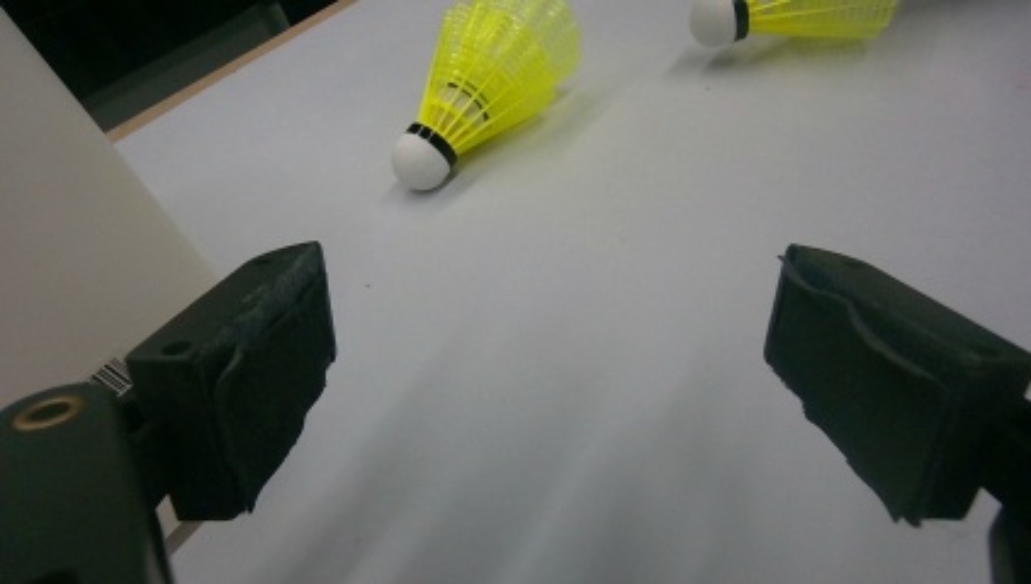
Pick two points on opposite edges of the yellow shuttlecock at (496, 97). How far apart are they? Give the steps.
Physical span ≈ 5.5 cm
Opposite edges: (431, 73), (535, 112)
Span in the image = √((535 - 431)² + (112 - 73)²) = 111 px
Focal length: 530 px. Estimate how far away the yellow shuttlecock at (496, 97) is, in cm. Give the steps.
Depth = focal length × physical span / span in the image = 530 × 5.5 / 111 = 26.3 cm
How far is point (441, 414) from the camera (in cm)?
15.9
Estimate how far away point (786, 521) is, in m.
0.120
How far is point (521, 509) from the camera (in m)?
0.134
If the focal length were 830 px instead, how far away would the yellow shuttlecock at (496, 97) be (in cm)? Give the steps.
Depth = focal length × physical span / span in the image = 830 × 5.5 / 111 = 41.1 cm
